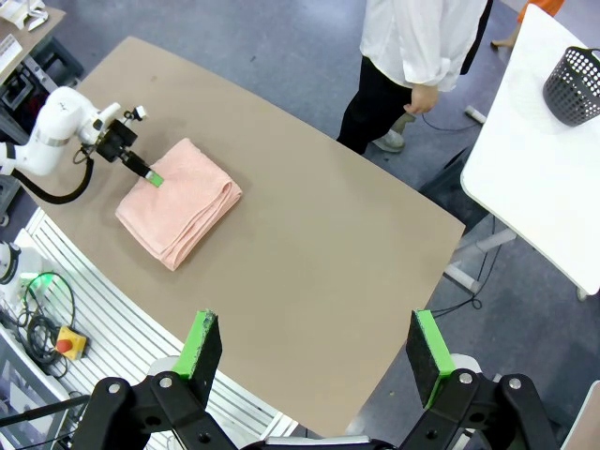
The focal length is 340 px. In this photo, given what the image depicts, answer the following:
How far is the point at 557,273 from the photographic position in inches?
64.72

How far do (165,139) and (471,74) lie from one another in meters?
2.142

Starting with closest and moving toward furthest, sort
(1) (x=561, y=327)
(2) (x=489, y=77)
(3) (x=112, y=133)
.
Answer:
1. (3) (x=112, y=133)
2. (1) (x=561, y=327)
3. (2) (x=489, y=77)

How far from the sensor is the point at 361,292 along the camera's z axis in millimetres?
730

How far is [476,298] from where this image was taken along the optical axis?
5.286 feet

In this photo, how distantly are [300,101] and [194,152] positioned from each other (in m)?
1.266

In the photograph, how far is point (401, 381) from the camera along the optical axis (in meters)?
1.528

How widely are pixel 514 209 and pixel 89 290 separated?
4.010 ft

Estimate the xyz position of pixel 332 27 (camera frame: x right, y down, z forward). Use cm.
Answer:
(20.8, -138.2, 202.2)

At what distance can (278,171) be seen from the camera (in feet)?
2.606

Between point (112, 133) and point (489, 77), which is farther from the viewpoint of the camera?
point (489, 77)

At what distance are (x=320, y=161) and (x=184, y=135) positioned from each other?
35.5cm

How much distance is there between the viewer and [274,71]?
190.8cm

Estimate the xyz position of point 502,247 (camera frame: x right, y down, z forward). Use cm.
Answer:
(113.2, 9.2, 168.0)

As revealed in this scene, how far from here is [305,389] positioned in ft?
2.213

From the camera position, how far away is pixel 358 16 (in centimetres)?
206.2

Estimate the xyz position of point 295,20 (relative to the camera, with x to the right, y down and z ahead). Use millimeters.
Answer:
(-41, -1453, 2035)

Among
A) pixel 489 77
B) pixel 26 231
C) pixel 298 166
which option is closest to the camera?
pixel 298 166

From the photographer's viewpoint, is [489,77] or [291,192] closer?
[291,192]

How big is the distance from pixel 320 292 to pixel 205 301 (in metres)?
0.252

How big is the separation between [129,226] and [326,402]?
584 millimetres

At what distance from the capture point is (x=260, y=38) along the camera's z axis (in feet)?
6.501

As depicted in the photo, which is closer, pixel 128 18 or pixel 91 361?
pixel 91 361
